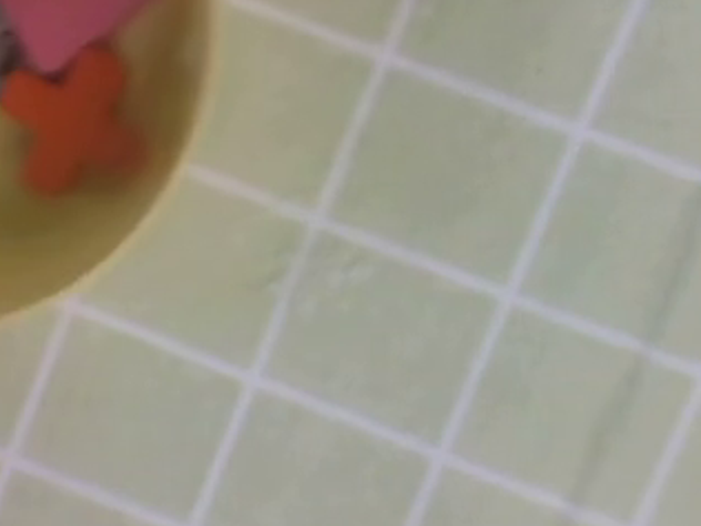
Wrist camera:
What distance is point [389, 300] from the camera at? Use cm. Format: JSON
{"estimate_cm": 31.1}

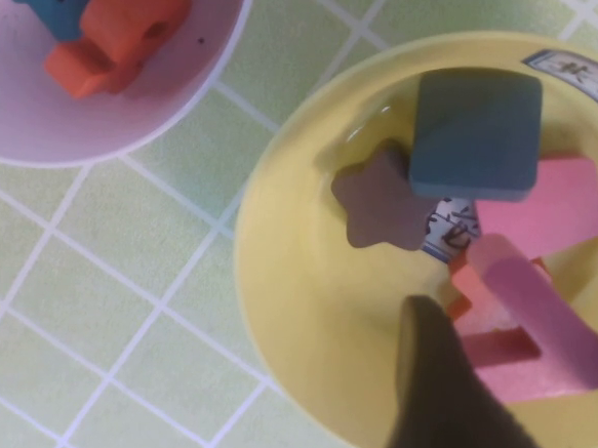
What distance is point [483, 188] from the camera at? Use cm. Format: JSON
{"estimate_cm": 17.0}

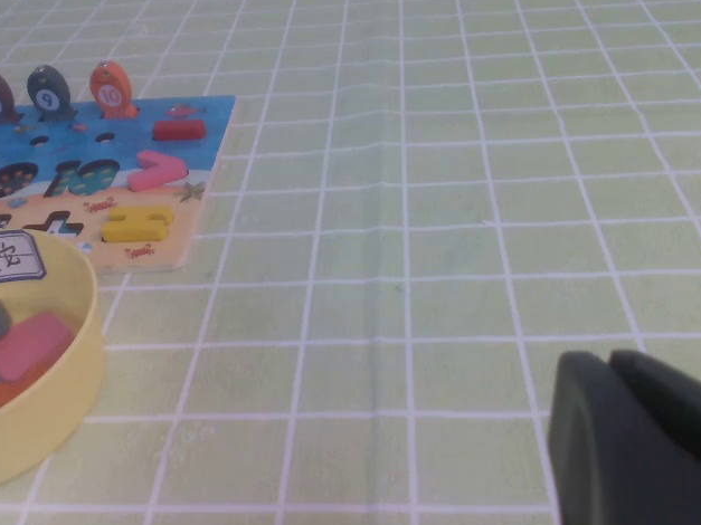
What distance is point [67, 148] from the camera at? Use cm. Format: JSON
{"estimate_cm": 44.7}

